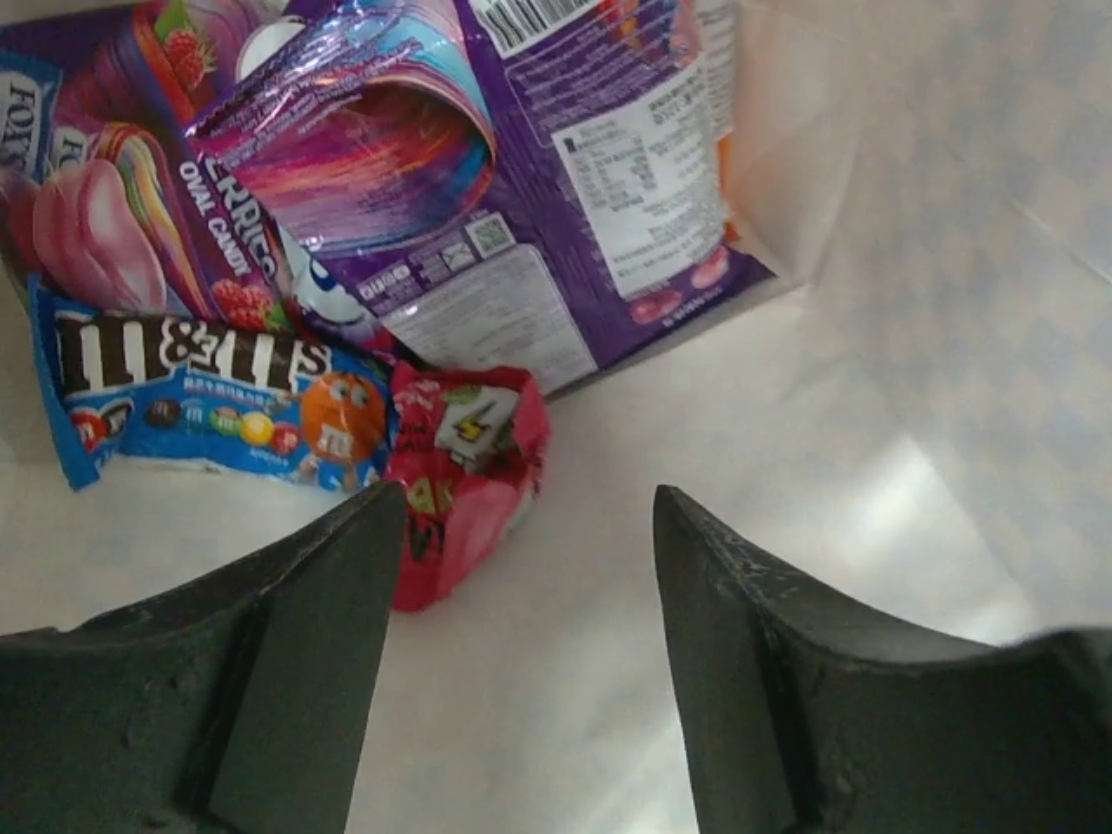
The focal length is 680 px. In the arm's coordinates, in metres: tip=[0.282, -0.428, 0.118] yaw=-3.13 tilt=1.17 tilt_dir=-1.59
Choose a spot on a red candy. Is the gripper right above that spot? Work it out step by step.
Red candy: at (463, 476)
Spot straight below the gripper: (545, 549)
Offset right in the picture: about -0.027 m
Offset up in the picture: about 0.020 m
Picture right, in the arm's axes = (cos(yaw), sin(yaw)) = (cos(-3.13), sin(-3.13)) = (-1.000, -0.012)
Picture up, in the arm's axes = (-sin(yaw), cos(yaw)) = (0.012, -1.000)
Move = offset right * picture right + offset up * picture up = -0.027 * (-1.000, -0.012) + 0.020 * (0.012, -1.000) = (0.027, -0.020) m
Target = tip + move = (0.282, -0.428) + (0.027, -0.020) = (0.309, -0.448) m
Length of the move = sqrt(0.027^2 + (-0.020)^2) = 0.034 m
Lined up (within 0.02 m)? 0.034 >= 0.02, so no
